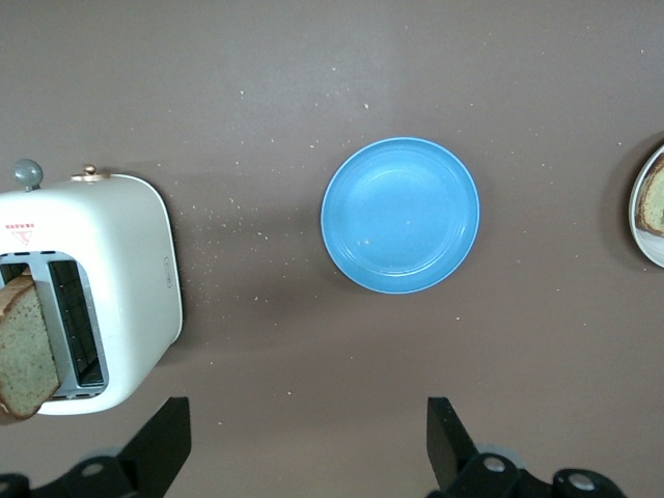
Quick one: depth of pixel x=568, y=88 in mm?

494 mm

What distance is pixel x=462, y=107 from the camera at in mm?

493 mm

How far away from the viewer does pixel x=342, y=71 sit in mm?

474 mm

What's the camera's distance to pixel x=560, y=281 in mm?

564 mm

How far from pixel x=564, y=171 is pixel x=342, y=71 in mm?

314 mm

Distance of pixel x=180, y=192 relative to pixel x=568, y=88 in mm?

499 mm

